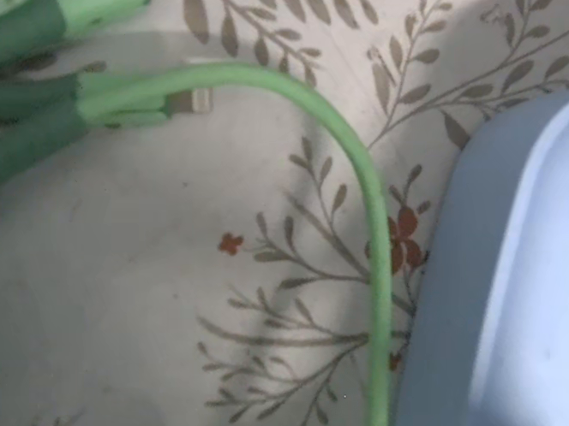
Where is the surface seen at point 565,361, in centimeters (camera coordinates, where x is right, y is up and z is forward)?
(4.8, -2.4, 9.3)

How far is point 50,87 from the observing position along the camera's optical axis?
99 mm

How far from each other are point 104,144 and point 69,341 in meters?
0.03

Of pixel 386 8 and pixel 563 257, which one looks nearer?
pixel 563 257

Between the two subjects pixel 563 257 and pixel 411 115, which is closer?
pixel 563 257

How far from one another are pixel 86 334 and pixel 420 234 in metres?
0.07

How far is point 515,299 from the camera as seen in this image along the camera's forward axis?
3.62 inches

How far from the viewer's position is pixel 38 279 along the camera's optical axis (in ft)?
0.35

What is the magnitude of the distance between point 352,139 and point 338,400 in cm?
4.9

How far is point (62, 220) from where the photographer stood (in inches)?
4.21

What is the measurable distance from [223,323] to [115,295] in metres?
0.02

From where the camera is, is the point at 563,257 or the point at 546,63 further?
the point at 546,63

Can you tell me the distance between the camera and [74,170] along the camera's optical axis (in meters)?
0.11

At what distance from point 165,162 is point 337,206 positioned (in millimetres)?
33

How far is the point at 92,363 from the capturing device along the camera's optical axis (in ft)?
0.36

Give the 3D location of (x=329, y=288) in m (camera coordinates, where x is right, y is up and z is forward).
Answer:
(0.010, -0.014, 0.116)

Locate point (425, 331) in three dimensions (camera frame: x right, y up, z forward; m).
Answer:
(0.028, -0.021, 0.110)

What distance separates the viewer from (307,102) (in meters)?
0.11

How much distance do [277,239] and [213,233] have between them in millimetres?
12

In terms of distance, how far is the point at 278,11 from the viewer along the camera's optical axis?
111 millimetres

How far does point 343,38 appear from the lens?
0.373 ft
